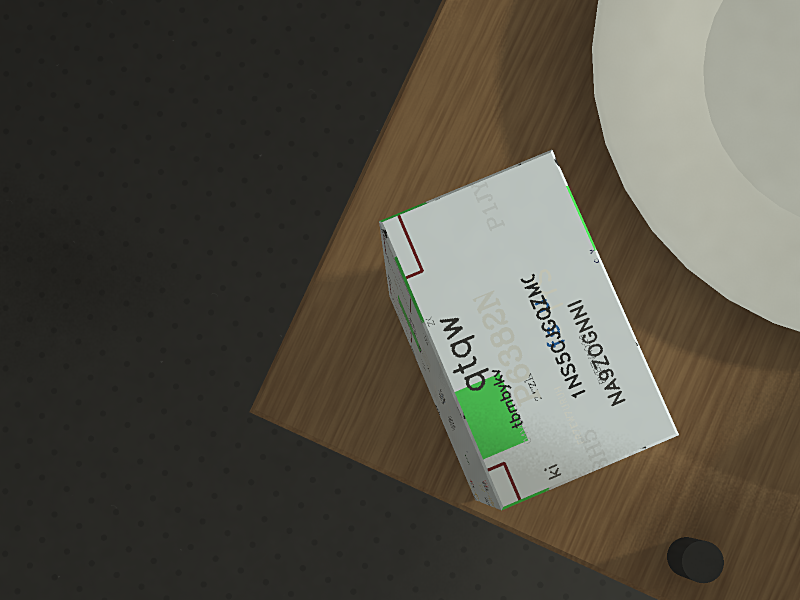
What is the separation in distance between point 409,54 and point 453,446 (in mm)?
892

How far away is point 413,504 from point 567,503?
2.565 ft

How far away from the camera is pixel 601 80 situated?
1.793ft

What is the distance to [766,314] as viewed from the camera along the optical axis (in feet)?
1.749

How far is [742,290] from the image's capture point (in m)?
0.536

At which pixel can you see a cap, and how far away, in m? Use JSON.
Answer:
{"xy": [695, 559], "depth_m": 0.513}

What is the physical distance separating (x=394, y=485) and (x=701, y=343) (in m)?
0.794

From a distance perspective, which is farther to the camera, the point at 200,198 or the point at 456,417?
the point at 200,198

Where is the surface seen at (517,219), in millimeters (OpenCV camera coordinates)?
(35, -24, 393)

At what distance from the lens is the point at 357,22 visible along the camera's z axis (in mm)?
1383

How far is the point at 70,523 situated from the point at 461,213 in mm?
1018

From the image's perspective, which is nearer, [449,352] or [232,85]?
[449,352]

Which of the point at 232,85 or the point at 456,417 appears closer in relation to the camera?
the point at 456,417

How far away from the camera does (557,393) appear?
15.19 inches

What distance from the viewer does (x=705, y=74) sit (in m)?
0.566

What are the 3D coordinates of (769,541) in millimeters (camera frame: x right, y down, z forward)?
(151, 98, 544)

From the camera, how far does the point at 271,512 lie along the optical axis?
131.8cm

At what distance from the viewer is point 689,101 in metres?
0.561
